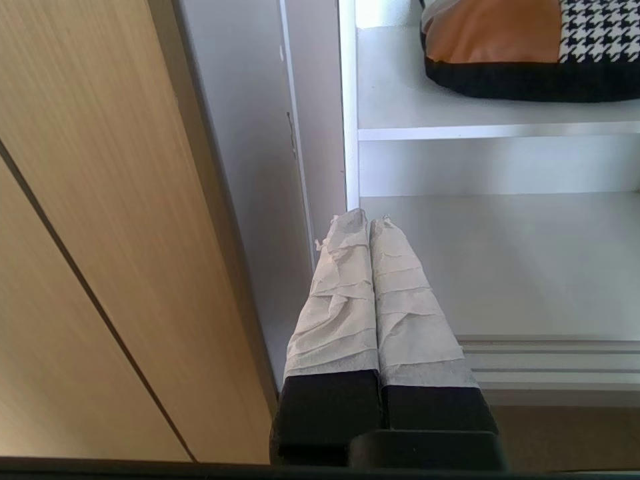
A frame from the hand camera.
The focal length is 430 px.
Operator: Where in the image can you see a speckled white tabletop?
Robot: Can't see any speckled white tabletop.
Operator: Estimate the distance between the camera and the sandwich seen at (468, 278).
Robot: Not in view.
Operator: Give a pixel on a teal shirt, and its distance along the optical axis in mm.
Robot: Can't see any teal shirt.
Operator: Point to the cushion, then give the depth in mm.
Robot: (569, 47), 535 mm
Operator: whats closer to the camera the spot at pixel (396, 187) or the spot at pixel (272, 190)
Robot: The spot at pixel (272, 190).
